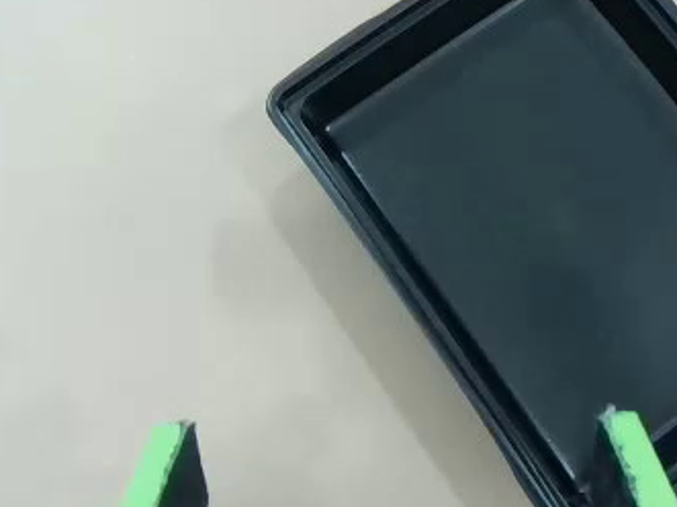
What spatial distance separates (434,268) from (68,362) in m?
0.153

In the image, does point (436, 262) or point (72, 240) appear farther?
point (72, 240)

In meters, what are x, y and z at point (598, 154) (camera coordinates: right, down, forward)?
(0.094, -0.036, 0.254)

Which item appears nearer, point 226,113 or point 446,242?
point 446,242

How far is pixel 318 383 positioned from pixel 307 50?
0.421 ft

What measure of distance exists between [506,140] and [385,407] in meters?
0.107

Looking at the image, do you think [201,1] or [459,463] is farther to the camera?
[201,1]

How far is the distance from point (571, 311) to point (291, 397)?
10.6 centimetres

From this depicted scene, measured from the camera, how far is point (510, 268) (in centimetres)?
25.6

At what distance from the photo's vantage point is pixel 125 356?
11.10 inches

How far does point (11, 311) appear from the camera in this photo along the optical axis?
11.59 inches

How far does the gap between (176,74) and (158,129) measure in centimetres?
2.4

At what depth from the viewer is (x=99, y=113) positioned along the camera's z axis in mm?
297

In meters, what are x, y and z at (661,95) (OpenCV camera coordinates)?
(0.120, -0.058, 0.251)

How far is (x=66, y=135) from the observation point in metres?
0.299

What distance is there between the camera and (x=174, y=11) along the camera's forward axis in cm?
29.6

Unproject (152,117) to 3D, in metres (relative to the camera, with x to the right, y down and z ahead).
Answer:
(-0.077, -0.055, 0.292)

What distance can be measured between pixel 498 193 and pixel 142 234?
13.9 centimetres

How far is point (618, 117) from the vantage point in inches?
10.00

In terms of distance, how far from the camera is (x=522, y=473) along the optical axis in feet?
0.713

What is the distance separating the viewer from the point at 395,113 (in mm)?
271
